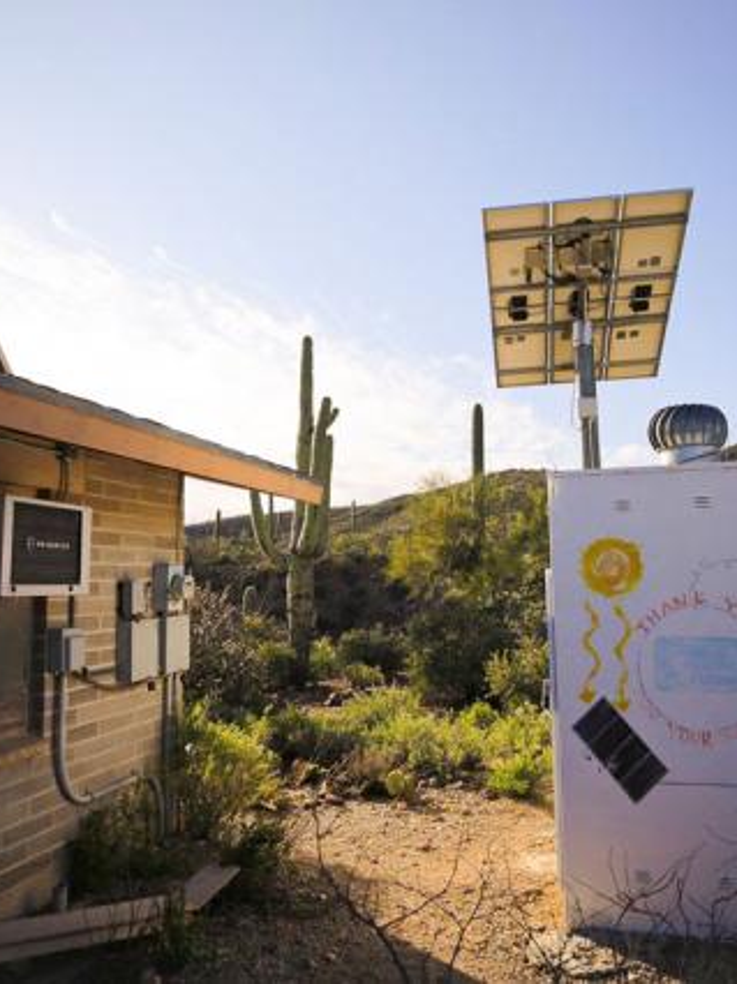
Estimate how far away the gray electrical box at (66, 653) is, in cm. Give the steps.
Edge pixels: (65, 627), (65, 673)
Actual size ≈ 26.8 cm
Apparent size = 673 - 627 = 46 px
Focal length ≈ 840 px
Distance from the camera = focal length × actual size / apparent size = 840 × 26.8 / 46 = 489.4 cm
